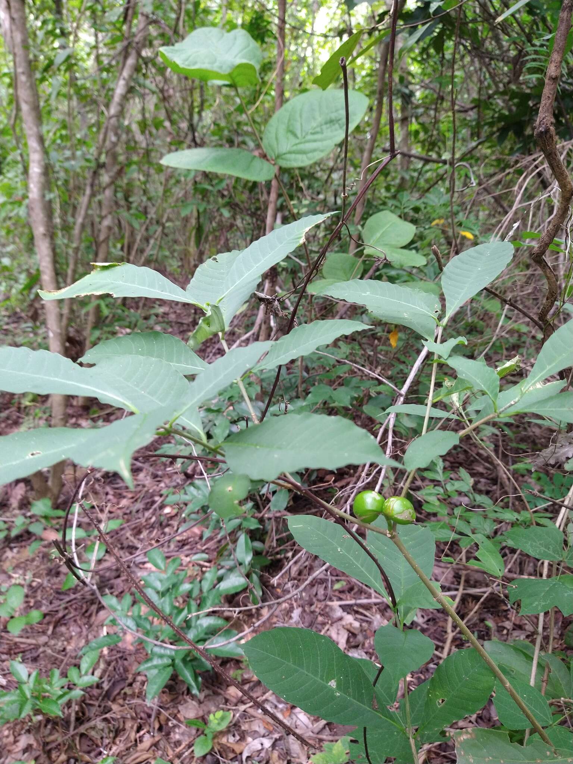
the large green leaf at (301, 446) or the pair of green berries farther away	the pair of green berries
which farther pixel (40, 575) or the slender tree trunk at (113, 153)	the slender tree trunk at (113, 153)
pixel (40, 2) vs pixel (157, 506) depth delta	0.4 metres
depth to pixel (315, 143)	0.7 metres
